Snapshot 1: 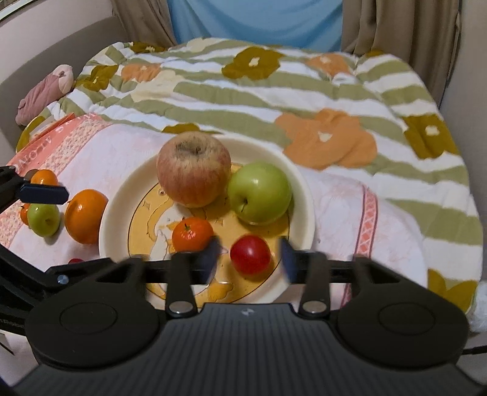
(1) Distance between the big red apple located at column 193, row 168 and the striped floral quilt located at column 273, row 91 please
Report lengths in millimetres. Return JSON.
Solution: {"estimate_mm": 593}
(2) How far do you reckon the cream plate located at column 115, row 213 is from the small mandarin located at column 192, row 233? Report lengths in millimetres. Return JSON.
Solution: {"estimate_mm": 96}
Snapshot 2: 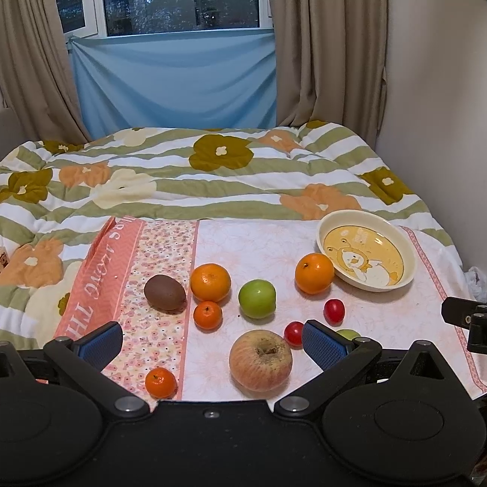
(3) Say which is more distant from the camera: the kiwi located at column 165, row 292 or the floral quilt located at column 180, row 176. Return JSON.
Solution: {"estimate": "floral quilt"}
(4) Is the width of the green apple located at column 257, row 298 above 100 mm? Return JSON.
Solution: {"estimate": false}
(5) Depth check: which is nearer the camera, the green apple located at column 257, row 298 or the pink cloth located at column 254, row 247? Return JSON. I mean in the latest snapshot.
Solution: {"estimate": "green apple"}
